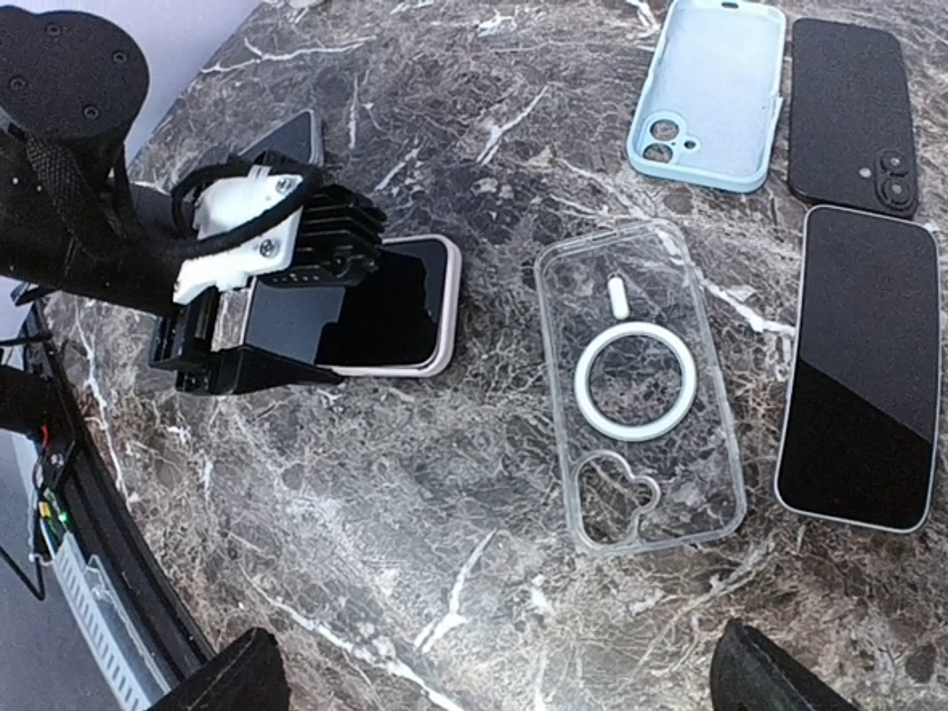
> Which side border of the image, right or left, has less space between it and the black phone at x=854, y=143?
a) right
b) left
a)
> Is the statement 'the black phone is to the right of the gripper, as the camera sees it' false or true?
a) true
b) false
a)
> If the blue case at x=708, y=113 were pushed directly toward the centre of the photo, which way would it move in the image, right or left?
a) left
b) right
a)
